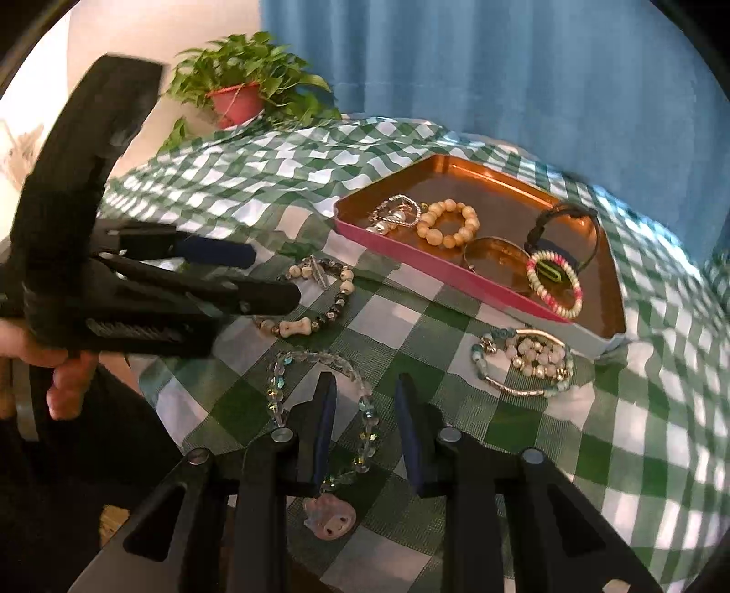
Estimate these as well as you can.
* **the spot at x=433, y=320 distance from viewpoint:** 15.8 centimetres.
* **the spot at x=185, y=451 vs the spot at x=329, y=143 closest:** The spot at x=185, y=451.
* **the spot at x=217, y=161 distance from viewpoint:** 39.4 centimetres.
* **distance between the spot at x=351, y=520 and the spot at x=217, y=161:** 52.5 centimetres.
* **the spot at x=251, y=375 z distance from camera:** 13.3 centimetres.
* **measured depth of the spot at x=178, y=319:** 8.2 centimetres.
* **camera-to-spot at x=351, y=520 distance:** 8.7 centimetres.
